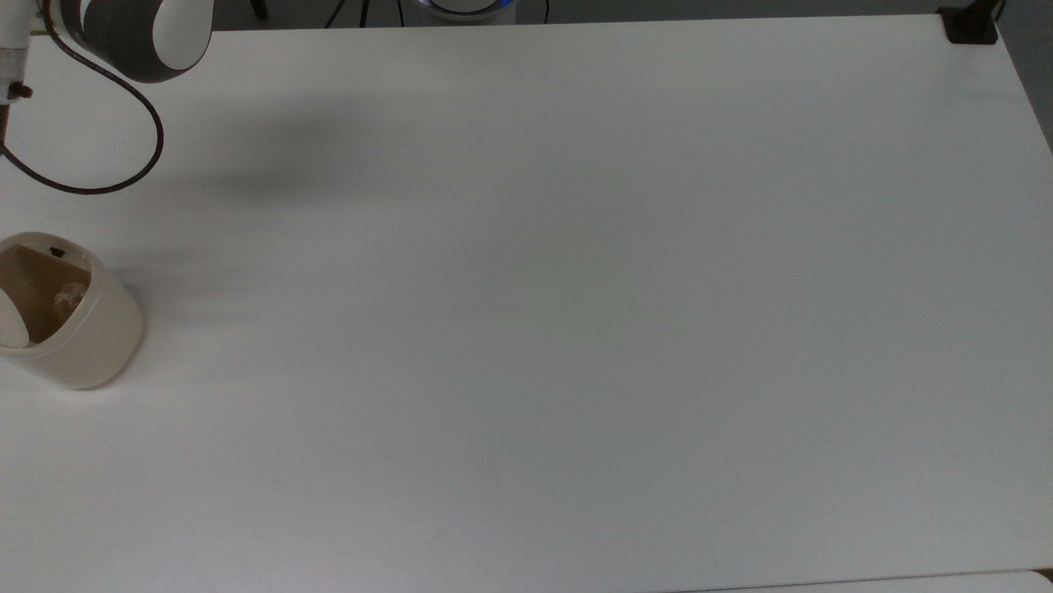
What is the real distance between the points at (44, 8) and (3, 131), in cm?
10.7
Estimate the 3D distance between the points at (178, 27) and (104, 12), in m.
0.05
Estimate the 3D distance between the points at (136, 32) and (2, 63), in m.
0.10
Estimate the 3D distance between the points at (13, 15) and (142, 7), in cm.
9.3
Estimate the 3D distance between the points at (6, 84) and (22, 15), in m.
0.06
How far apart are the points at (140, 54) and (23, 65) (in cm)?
9.4
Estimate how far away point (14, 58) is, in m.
0.57
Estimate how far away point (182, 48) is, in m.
0.61
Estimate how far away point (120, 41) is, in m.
0.58
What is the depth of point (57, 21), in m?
0.60
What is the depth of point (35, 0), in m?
0.60
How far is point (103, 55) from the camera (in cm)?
60.2
